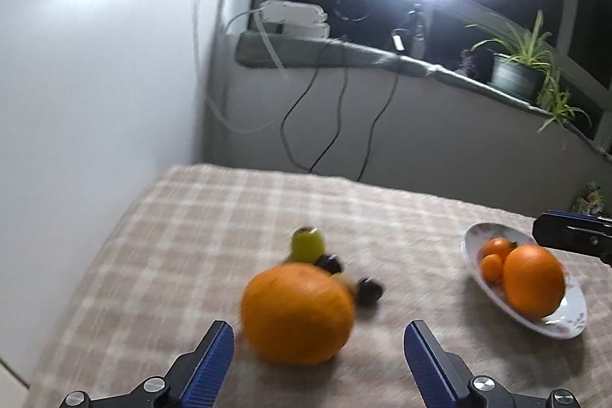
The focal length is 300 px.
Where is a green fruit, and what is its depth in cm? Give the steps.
Position in the image: (307, 243)
Opposite edges: (290, 244), (324, 246)
Apparent size = √((324 - 290)² + (246 - 244)²) = 34 px
Actual size ≈ 3.0 cm
Depth = focal length · actual size / apparent size = 300 · 3.0 / 34 = 26.5 cm
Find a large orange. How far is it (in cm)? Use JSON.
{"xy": [296, 313], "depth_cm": 15.9}
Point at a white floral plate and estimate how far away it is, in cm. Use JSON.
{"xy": [567, 321], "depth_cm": 22.7}
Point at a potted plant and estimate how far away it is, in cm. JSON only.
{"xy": [521, 71], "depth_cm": 55.6}
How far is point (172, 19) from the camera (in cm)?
29.1
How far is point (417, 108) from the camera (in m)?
0.598
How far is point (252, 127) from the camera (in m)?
0.611
